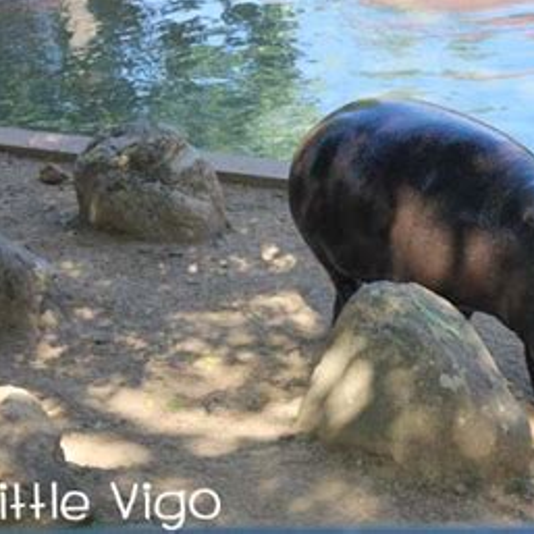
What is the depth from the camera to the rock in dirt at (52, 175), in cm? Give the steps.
Edges: (38, 176), (70, 176)
Actual size across the line of sight ≈ 14.5 cm
Size in pixels = 70 − 38 = 32 px
Focal length ≈ 1410 px
Depth = focal length × actual size / size in pixels = 1410 × 14.5 / 32 = 638.9 cm
